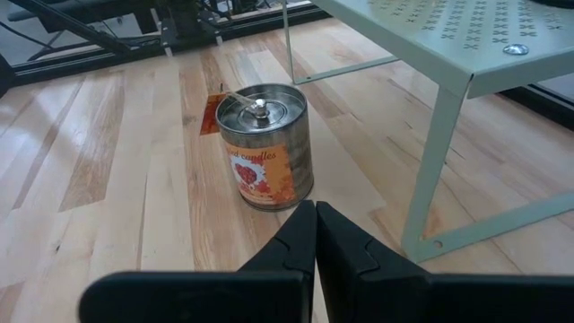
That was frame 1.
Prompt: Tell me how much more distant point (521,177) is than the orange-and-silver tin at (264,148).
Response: ~4.5 cm

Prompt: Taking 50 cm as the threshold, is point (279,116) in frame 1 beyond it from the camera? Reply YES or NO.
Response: NO

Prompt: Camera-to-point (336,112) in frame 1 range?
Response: ~37.9 cm

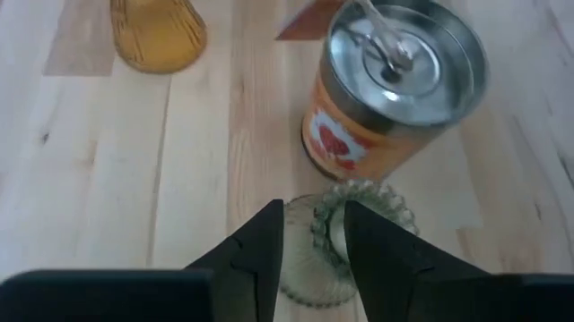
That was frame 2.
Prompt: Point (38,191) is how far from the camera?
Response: ~17.9 cm

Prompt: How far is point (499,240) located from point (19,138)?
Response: ~32.2 cm

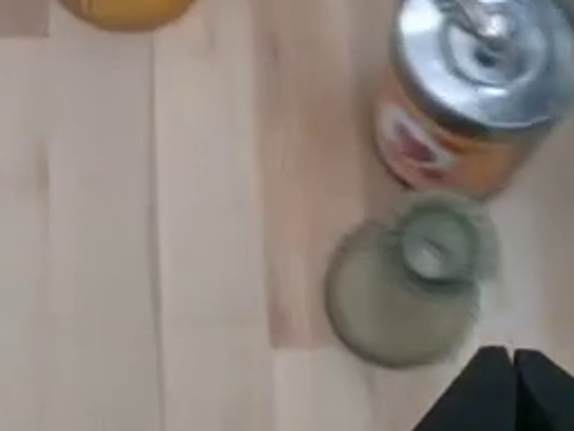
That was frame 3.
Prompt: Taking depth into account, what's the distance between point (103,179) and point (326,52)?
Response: ~11.4 cm

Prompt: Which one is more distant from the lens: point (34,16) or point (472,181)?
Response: Point (34,16)

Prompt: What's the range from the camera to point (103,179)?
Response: ~33.1 cm

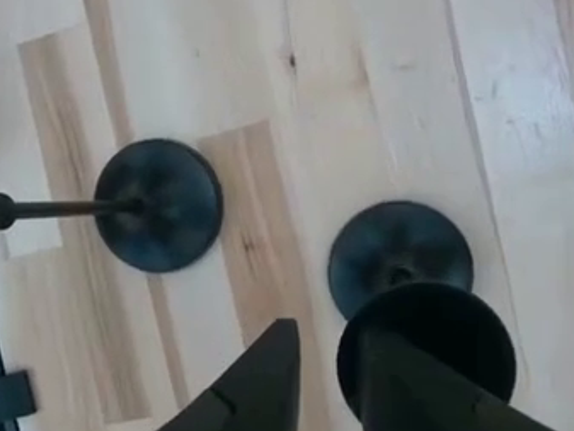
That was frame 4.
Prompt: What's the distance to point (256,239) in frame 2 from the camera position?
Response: ~7.2 cm

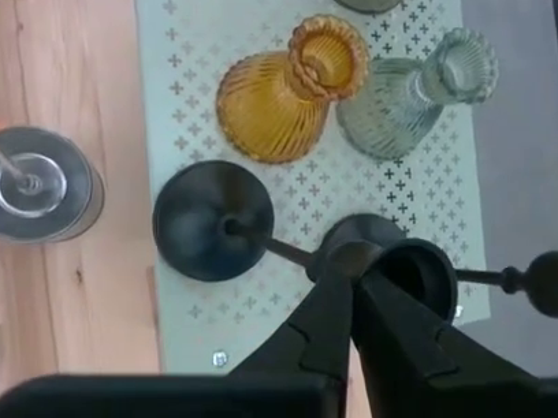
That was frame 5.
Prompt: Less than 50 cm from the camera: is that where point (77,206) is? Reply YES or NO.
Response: YES

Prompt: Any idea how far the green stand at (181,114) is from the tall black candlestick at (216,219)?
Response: ~6.7 cm

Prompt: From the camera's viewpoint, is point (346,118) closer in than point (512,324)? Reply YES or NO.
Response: YES

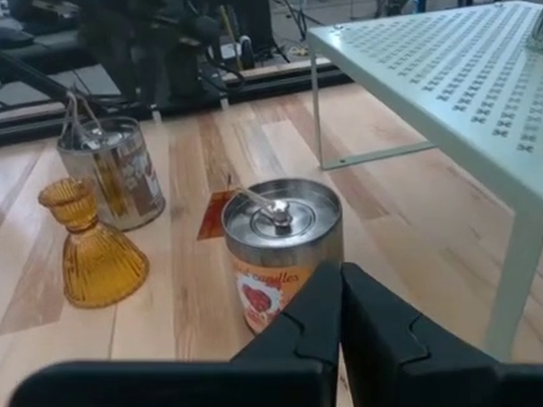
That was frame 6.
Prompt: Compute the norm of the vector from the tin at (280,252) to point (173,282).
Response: ~14.8 cm

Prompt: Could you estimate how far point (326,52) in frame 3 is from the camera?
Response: ~34.9 cm

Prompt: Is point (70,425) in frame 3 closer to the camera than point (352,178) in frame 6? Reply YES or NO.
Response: YES

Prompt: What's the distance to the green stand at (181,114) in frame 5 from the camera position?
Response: ~26.1 cm

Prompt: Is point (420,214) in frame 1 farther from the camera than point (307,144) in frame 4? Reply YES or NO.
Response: NO

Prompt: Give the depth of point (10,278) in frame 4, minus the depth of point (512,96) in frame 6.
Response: 9.4 cm

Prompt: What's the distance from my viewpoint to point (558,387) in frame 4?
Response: ~25.4 cm

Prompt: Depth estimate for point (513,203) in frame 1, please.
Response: ~24.5 cm

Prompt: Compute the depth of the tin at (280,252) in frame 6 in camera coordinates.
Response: ~22.7 cm

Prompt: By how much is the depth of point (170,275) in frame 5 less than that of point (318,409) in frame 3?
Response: 4.6 cm

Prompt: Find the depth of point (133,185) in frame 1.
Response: ~31.4 cm

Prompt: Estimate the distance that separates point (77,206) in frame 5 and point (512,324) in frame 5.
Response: ~151.6 cm

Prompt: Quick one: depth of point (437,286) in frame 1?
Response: ~3.5 cm

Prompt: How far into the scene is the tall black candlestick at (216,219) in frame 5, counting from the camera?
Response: ~24.0 cm

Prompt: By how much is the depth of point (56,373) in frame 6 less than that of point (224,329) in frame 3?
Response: 27.6 cm

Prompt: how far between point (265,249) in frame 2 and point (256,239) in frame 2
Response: ~0.5 cm

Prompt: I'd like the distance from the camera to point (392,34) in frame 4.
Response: ~26.4 cm

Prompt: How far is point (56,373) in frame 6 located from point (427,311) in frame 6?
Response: ~28.4 cm

